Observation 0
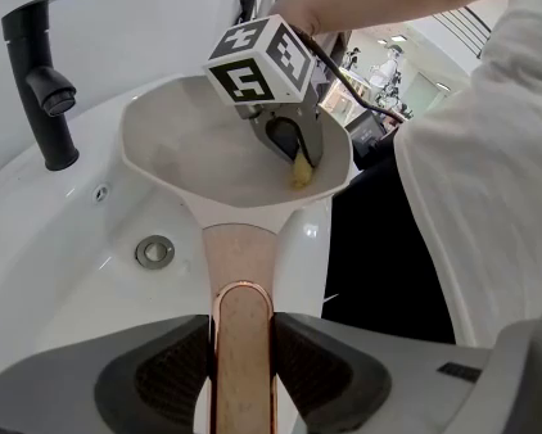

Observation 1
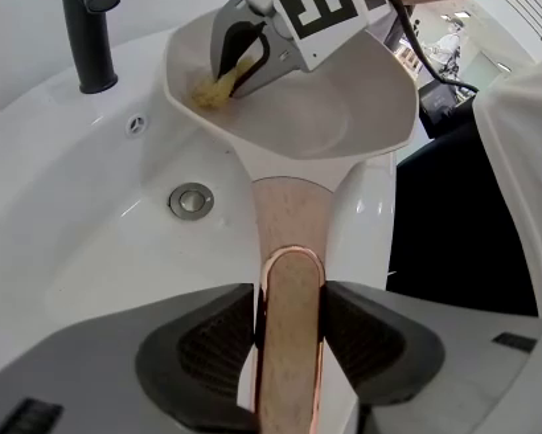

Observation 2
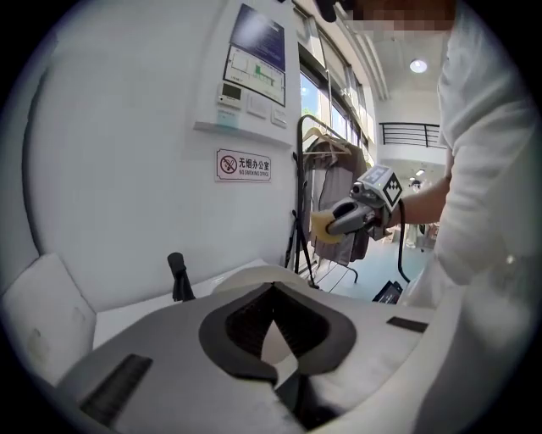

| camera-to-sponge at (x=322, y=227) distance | 252 millimetres |
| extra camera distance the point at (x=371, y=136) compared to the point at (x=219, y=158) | 2193 millimetres |
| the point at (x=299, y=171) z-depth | 617 millimetres |
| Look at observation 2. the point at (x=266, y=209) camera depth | 582 millimetres |
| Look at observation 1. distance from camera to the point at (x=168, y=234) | 237 millimetres |
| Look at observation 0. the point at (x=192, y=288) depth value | 253 millimetres |
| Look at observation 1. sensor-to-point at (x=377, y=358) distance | 59 millimetres |
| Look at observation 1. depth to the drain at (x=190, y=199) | 263 millimetres |
